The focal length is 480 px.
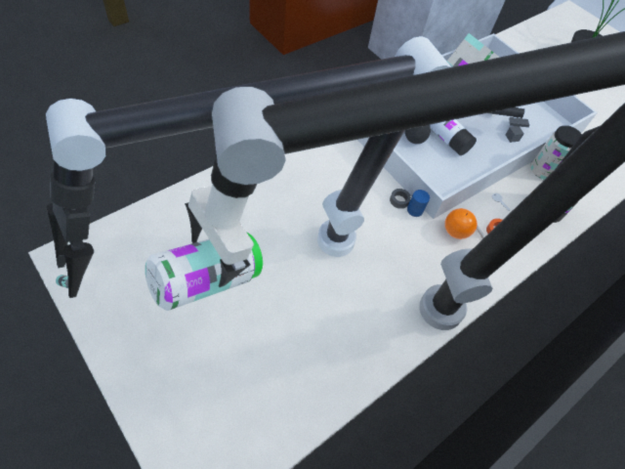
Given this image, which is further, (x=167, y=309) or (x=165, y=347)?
(x=165, y=347)

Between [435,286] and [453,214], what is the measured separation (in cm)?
18.9

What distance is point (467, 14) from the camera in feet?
8.026

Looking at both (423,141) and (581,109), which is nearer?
(423,141)

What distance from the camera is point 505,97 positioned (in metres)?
0.505

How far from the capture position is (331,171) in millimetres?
1231

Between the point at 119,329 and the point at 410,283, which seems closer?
the point at 119,329

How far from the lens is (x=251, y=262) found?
0.707 meters

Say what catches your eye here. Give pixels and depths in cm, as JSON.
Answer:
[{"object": "jar", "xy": [555, 150], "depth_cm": 120.2}, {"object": "cylinder", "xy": [418, 203], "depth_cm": 113.3}, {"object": "ball", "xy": [418, 134], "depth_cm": 125.9}]

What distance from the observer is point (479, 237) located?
3.803 feet

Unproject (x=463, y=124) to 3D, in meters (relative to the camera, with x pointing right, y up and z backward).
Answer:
(0.427, 0.311, -1.369)

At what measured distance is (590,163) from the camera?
2.114 feet

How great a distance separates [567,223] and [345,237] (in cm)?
58.7

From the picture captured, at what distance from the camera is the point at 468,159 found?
4.249 ft

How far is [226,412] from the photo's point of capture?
88.6 cm

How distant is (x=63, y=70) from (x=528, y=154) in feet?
7.120

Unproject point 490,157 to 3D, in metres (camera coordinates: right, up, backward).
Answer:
(0.481, 0.207, -1.307)

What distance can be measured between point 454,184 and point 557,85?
0.750 metres
